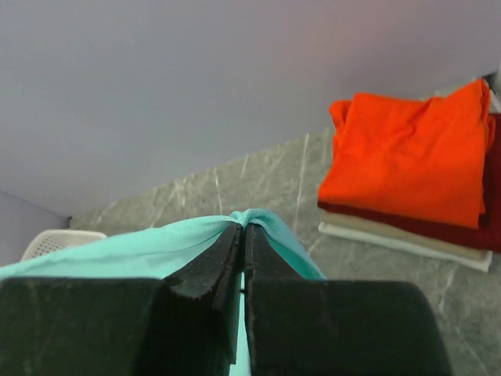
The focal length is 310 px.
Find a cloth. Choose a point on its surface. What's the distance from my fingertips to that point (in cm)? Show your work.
Where the fingertips would meet: pixel (245, 224), depth ≈ 14.9 cm
Cloth: pixel (409, 157), depth ≈ 43.8 cm
Forward = object depth − fingertip depth = 43.8 − 14.9 = 28.9 cm
Right of the fingertips ≈ 22.4 cm
Down from the fingertips ≈ -6.0 cm
Distance = √(forward² + right² + down²) = √(28.9² + 22.4² + (-6.0)²) = 37.1 cm
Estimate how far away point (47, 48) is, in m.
0.483
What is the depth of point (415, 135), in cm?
45.5
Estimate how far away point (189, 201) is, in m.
0.751
